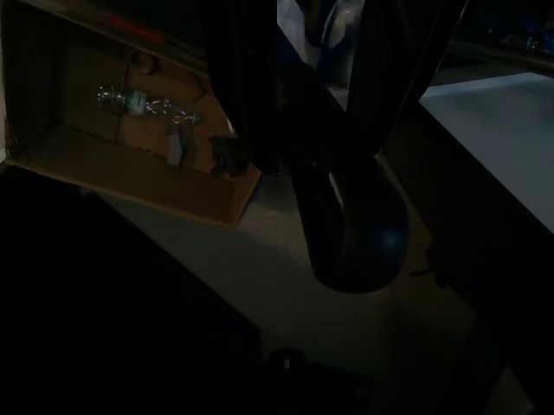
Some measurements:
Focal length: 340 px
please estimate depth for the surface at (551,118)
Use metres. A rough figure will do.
0.54 m

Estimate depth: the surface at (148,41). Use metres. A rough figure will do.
0.52 m

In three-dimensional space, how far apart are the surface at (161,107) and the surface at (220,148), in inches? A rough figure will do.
5 in

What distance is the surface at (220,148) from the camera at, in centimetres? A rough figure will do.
70 cm

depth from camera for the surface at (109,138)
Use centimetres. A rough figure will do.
71 cm

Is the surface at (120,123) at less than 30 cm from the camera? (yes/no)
No

